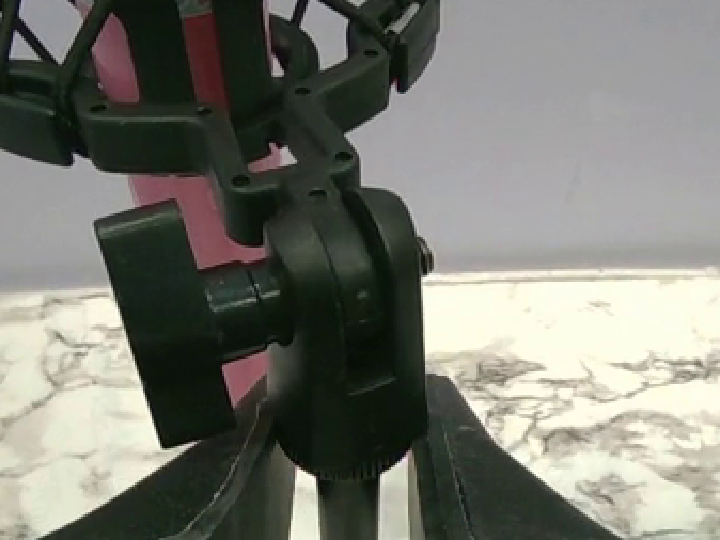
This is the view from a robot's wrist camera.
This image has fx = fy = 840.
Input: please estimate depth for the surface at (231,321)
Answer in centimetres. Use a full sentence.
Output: From the viewpoint of this photo, the surface at (231,321) is 10.1cm away.
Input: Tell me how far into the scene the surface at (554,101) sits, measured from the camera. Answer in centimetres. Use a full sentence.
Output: Seen from the camera, the surface at (554,101) lies at a depth of 46.9cm.
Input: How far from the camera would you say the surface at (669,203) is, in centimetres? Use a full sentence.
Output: The z-distance from the camera to the surface at (669,203) is 52.1cm.
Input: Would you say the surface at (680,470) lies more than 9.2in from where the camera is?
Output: Yes.
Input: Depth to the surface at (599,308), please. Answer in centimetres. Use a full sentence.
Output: The surface at (599,308) has a depth from the camera of 51.9cm.
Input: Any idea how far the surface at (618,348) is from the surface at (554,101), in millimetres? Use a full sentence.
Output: In the real scene, the surface at (618,348) and the surface at (554,101) are separated by 152mm, point to point.
